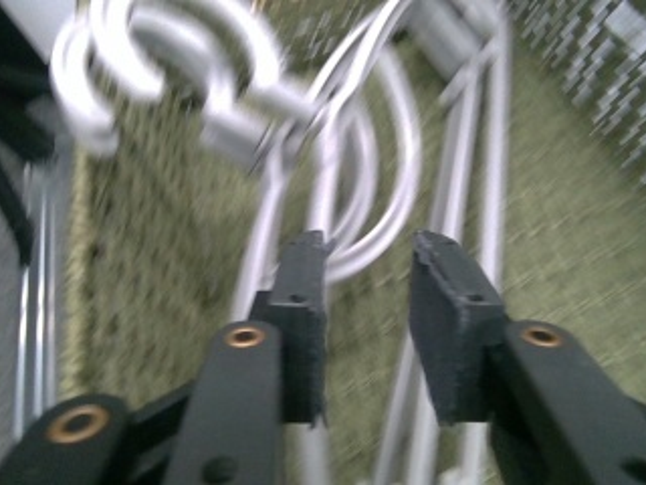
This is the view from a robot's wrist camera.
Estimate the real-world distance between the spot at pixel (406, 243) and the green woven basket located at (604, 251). ~10.3 centimeters
